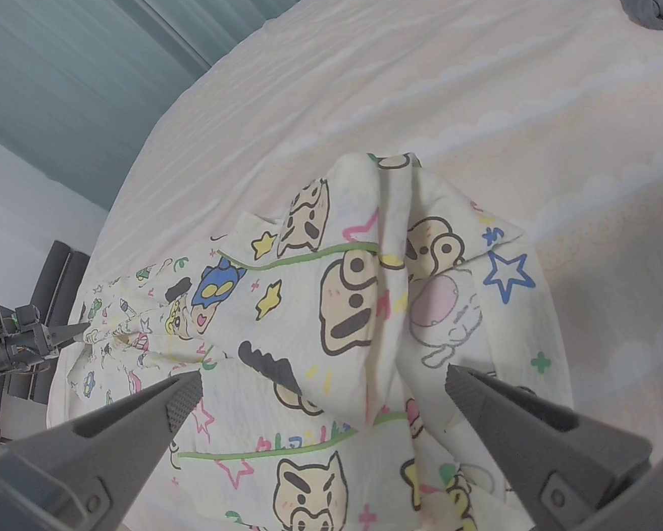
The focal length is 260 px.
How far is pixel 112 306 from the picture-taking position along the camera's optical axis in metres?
0.267

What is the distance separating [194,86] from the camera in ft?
3.027

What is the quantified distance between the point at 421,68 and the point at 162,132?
3.221 ft

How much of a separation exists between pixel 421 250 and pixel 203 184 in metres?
0.319

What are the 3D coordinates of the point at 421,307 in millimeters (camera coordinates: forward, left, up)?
(126, -45, -21)

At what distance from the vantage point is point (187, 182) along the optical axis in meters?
0.370

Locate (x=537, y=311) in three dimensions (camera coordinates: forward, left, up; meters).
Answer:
(0.097, -0.089, -0.021)

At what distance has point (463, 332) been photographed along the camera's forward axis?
0.111 meters

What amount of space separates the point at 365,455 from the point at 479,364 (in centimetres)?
6.0

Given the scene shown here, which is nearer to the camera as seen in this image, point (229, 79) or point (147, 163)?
point (229, 79)

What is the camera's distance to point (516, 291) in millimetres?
104

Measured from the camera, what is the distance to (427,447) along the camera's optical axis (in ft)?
0.299

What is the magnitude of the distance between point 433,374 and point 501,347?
0.032m

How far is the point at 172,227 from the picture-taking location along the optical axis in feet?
1.079

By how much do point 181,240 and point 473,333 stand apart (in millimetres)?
315

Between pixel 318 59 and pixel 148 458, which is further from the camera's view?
pixel 318 59

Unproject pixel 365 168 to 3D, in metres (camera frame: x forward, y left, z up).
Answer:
(0.100, -0.014, 0.038)

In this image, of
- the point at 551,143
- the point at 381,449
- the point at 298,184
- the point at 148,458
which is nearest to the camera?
the point at 148,458

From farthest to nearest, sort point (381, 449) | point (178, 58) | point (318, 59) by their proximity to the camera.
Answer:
point (178, 58) > point (318, 59) > point (381, 449)

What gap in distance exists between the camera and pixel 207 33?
0.954 m

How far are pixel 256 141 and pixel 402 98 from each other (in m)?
0.188

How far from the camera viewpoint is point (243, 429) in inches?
4.79
